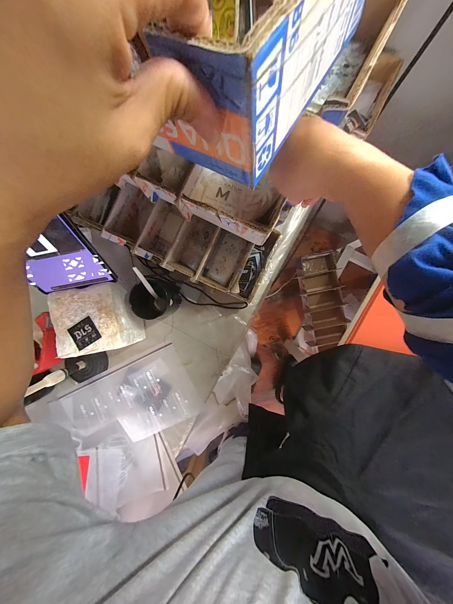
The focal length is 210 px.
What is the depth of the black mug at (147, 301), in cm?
47.7
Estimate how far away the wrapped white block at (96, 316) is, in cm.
47.8
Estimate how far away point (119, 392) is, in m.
0.506
